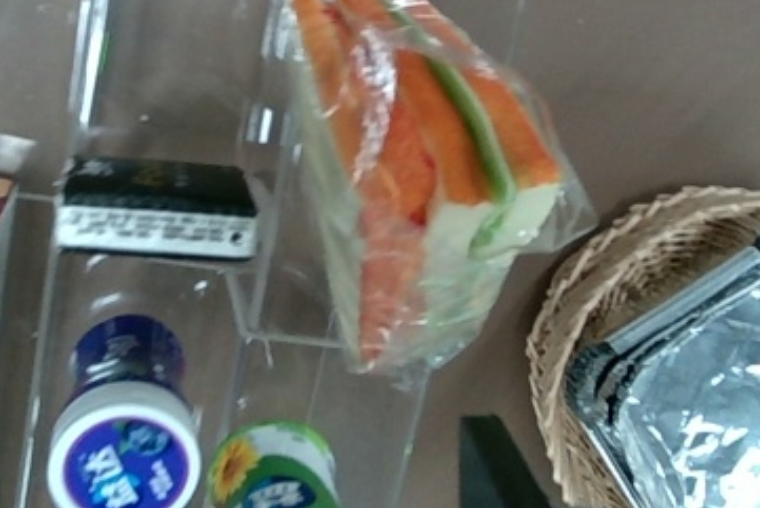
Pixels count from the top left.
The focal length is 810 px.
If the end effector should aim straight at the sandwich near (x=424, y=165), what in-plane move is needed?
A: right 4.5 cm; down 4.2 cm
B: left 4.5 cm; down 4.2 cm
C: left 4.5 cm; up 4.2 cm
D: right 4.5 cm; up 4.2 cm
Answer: D
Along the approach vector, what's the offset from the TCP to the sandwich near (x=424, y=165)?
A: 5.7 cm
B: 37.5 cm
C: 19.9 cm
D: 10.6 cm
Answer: A
